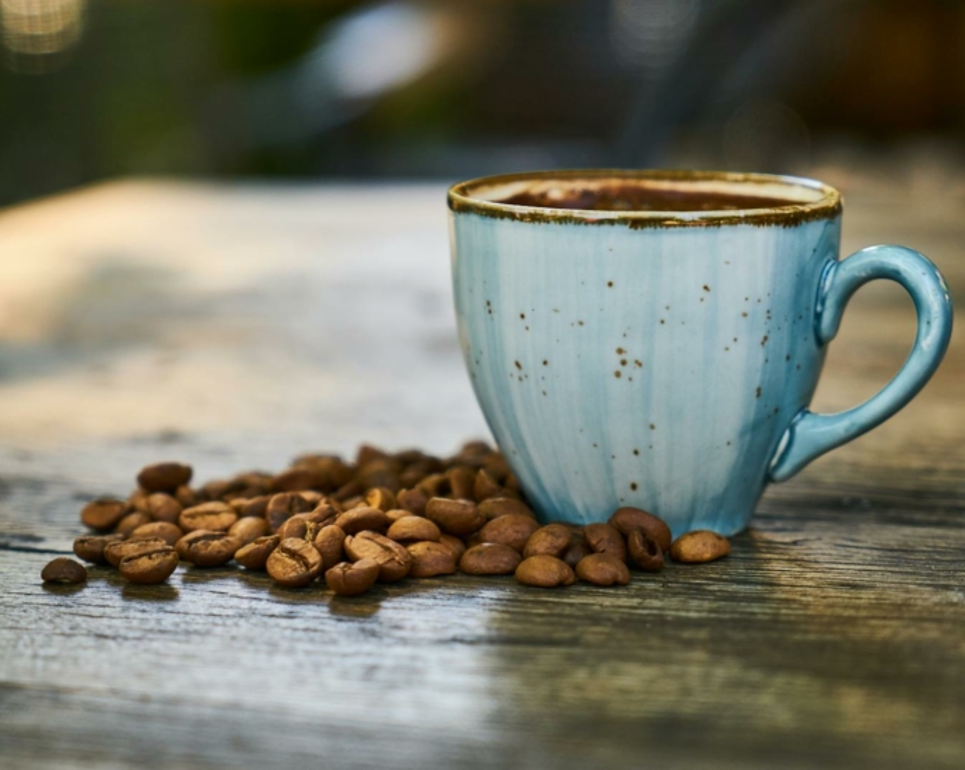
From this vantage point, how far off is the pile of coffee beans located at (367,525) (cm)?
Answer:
The depth is 30.7cm.
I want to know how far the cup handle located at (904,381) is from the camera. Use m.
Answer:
Depth: 0.303m.
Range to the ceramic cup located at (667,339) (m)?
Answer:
Estimated at 0.297m.
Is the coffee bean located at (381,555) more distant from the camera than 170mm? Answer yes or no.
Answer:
Yes
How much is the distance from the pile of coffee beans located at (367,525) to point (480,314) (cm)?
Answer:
It's about 4.3cm.
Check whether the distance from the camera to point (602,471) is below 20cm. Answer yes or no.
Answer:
No
